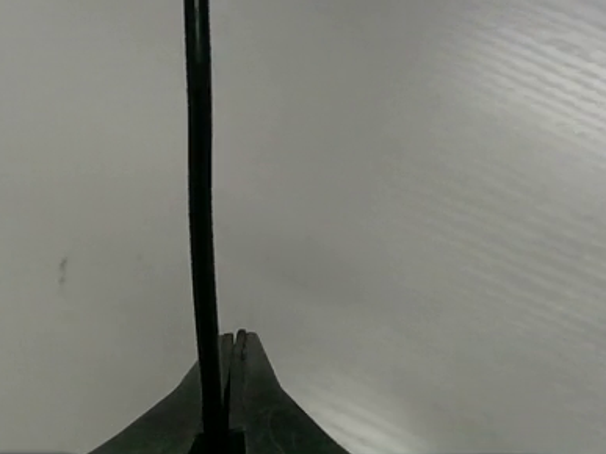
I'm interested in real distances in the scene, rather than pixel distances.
Pixel column 263, row 151 lies at a distance from pixel column 511, row 293 of about 9 cm.
The real-world distance between pixel column 486, row 318 and pixel column 392, row 102 is approximately 8 cm.
In this photo, of pixel column 505, row 107 and pixel column 90, row 403, the more distant one is pixel column 90, row 403.
From where the picture was taken, pixel column 486, row 318 is about 21 cm away.
